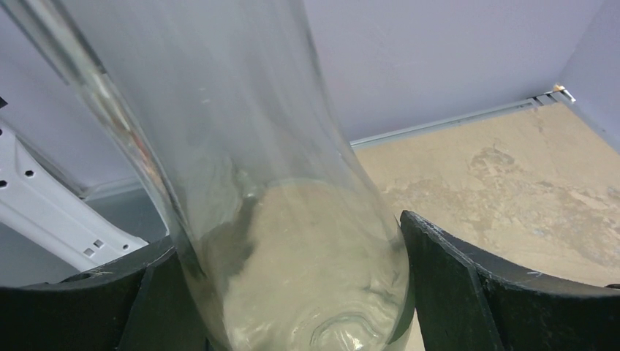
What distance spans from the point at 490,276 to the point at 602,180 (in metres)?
0.60

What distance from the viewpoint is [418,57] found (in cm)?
56.7

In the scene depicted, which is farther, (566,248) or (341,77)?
(341,77)

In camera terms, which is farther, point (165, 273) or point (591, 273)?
point (591, 273)

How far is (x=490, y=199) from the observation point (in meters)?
0.52

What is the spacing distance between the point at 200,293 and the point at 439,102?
658mm

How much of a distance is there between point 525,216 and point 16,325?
1.921ft

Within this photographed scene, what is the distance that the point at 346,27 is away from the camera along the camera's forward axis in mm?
499

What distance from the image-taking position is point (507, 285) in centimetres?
7.6

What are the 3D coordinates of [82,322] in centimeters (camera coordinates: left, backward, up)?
(3.2, -4.4, -2.0)

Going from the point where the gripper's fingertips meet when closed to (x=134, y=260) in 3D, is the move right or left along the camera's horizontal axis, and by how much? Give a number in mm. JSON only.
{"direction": "left", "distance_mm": 51}

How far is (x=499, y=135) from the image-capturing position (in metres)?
0.60

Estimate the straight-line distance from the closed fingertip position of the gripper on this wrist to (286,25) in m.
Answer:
0.44

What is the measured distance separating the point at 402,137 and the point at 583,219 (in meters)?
0.32

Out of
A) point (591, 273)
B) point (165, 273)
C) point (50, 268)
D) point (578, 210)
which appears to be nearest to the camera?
point (165, 273)

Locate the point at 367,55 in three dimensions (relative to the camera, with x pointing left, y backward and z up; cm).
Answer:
(-8.8, -54.3, 21.4)

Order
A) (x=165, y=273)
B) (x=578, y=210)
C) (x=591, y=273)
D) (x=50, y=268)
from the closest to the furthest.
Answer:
(x=165, y=273) < (x=591, y=273) < (x=578, y=210) < (x=50, y=268)

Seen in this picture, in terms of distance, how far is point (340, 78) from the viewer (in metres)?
0.57

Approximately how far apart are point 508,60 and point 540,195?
0.28 m

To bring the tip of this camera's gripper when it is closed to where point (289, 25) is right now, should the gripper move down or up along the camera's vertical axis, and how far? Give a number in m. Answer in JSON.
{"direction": "up", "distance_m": 0.268}

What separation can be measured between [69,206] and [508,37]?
69.9 centimetres

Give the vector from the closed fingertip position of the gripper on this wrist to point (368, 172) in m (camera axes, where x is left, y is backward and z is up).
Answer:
(-0.100, -0.445, 0.039)

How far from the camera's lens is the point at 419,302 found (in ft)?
0.42

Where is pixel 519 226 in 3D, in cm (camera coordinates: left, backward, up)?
(-31.4, -48.5, -7.2)

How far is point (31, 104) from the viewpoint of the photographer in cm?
49.5

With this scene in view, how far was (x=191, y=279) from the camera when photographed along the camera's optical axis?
0.09 metres

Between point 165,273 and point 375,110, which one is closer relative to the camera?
point 165,273
